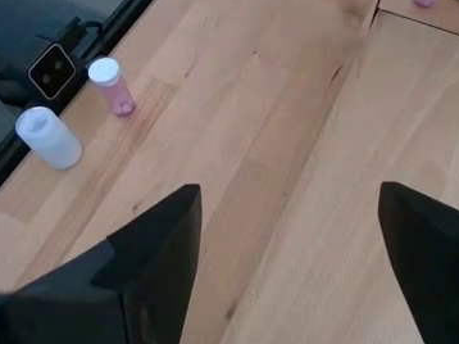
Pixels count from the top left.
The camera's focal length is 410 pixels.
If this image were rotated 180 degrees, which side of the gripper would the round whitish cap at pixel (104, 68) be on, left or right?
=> right
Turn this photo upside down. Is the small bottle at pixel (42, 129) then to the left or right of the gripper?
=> right
